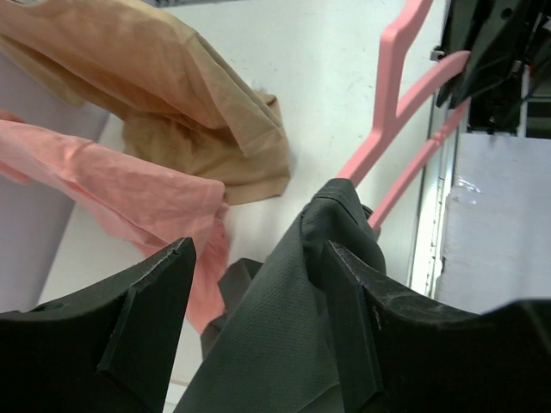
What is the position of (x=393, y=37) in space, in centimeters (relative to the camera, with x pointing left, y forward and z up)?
(-5.3, 14.2, 7.3)

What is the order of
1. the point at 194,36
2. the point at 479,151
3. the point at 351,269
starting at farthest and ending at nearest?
1. the point at 479,151
2. the point at 194,36
3. the point at 351,269

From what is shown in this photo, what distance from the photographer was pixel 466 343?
0.046m

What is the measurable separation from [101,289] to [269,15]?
785mm

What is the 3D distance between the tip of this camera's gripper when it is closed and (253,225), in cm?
45.4

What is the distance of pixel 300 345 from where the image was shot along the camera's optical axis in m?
0.153

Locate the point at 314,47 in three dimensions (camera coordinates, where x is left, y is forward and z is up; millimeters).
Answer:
(-91, 671, 324)

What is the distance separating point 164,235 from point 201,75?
194 mm

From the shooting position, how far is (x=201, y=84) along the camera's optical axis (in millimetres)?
439

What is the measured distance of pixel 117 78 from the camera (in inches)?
22.59

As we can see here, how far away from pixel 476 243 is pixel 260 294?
456 mm

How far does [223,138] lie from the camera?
2.138ft

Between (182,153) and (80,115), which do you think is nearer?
(182,153)

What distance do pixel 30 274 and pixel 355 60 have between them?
2.563 feet

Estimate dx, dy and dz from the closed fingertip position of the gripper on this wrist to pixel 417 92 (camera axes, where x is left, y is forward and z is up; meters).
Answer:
(-0.098, 0.060, 0.090)

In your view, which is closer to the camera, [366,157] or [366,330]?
[366,330]

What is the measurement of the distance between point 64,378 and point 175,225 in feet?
1.032

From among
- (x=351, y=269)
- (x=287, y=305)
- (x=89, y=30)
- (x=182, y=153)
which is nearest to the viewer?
(x=351, y=269)

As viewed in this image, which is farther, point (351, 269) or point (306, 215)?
point (306, 215)

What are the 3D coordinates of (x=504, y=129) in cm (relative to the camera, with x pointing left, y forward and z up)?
(-35.9, 51.0, 12.2)

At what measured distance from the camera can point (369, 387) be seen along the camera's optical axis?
0.082 meters

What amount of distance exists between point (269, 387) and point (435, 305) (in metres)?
0.100

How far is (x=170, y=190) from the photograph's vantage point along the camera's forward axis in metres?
0.362

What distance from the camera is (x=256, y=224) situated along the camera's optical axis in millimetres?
600

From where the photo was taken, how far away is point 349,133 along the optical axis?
0.594 m

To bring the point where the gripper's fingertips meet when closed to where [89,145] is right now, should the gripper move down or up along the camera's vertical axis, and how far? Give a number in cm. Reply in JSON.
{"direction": "up", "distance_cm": 7.3}

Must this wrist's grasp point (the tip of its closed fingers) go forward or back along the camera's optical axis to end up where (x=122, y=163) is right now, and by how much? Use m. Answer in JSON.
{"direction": "forward", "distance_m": 0.169}
